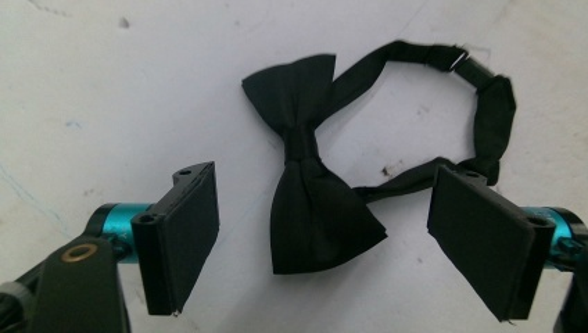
Prompt: Between the surface at [185, 99] and the surface at [440, 210], what's closest to the camera?
Response: surface at [440, 210]

Prompt: How far is the surface at [426, 150] from the surface at [67, 138] in metres? Number only.
Response: 0.177

Prompt: Distance of the surface at [426, 150] from the lens in metres? Number only.
Response: 0.154

